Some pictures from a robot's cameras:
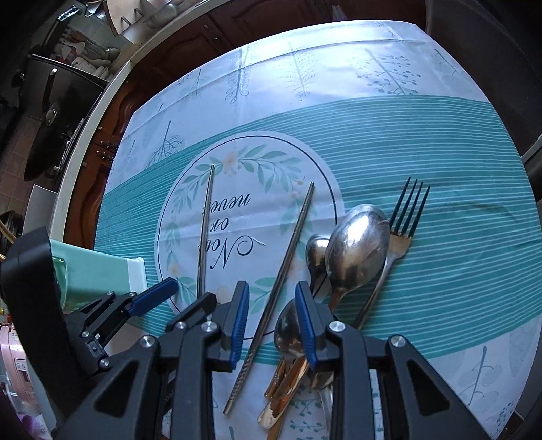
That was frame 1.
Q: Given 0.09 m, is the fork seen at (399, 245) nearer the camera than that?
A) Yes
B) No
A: B)
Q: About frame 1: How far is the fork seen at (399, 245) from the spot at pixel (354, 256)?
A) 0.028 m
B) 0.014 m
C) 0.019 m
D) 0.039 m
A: D)
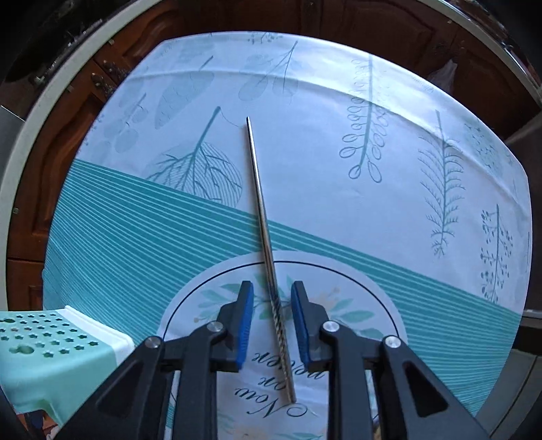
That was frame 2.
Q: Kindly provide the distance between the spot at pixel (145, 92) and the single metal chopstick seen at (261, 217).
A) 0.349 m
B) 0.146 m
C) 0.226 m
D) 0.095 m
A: C)
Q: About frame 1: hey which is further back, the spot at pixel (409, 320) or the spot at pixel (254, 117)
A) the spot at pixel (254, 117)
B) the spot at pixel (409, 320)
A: A)
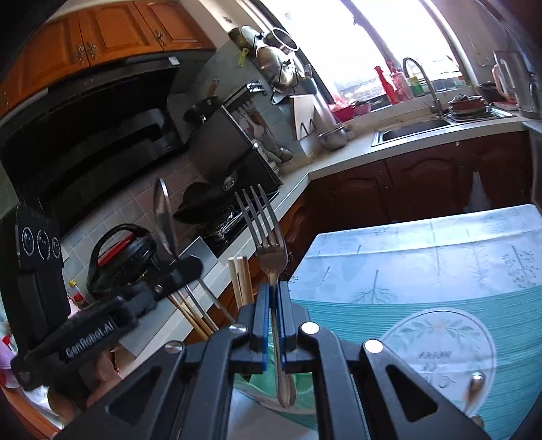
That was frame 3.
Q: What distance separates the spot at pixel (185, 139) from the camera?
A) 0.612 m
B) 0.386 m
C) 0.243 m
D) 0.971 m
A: D)
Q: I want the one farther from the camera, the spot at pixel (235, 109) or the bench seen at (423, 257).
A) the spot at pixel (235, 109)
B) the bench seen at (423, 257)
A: A)
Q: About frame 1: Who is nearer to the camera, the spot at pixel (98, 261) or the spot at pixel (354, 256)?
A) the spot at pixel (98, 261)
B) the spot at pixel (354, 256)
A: B)
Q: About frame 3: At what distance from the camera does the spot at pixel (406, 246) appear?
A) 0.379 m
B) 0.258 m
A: A)
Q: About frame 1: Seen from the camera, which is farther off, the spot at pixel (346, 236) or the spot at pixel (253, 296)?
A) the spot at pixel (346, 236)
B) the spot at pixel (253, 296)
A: B)
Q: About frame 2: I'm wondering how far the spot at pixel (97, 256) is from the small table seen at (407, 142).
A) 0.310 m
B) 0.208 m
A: A)
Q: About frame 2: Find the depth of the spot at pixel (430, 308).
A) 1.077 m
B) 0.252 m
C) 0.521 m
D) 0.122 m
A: D)
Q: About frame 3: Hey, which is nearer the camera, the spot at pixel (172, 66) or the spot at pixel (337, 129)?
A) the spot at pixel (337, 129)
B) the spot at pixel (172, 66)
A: B)
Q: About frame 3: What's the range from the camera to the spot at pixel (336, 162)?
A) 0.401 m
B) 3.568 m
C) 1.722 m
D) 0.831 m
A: D)
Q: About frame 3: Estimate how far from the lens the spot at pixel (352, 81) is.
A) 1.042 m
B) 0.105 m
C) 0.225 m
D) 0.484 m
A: A)
